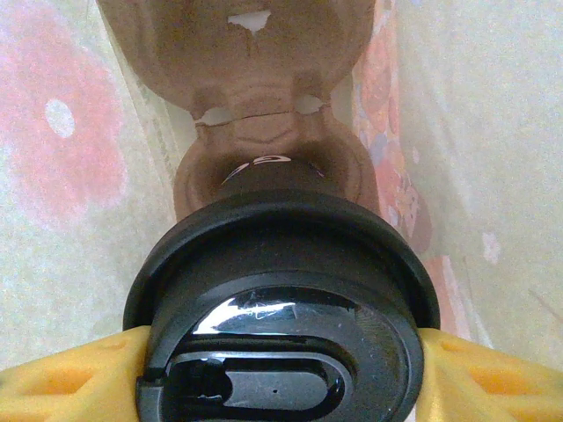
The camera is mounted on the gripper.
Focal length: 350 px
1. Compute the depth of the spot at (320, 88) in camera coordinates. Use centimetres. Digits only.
14.9
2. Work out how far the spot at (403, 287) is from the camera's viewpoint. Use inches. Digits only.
3.5
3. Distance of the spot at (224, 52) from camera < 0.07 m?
No.
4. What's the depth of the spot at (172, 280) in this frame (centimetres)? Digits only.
8.2
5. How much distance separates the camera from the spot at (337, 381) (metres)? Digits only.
0.079
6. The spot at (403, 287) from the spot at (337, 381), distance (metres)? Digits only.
0.029
